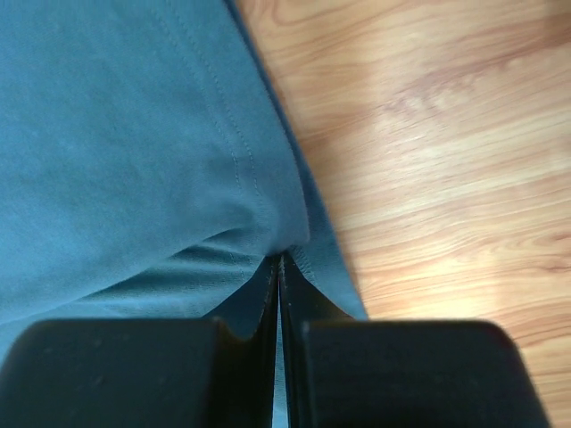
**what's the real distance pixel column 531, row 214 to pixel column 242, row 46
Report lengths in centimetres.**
About 12.3 cm apart.

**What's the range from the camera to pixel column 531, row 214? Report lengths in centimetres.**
Maybe 13.0 cm.

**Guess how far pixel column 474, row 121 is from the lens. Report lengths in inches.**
Pixel column 474, row 121 sits about 4.6 in away.

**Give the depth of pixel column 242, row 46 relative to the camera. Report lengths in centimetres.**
11.5 cm or so.

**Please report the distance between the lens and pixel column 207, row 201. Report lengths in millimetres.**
That's 139 mm.

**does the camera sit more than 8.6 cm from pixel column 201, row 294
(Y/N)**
Y

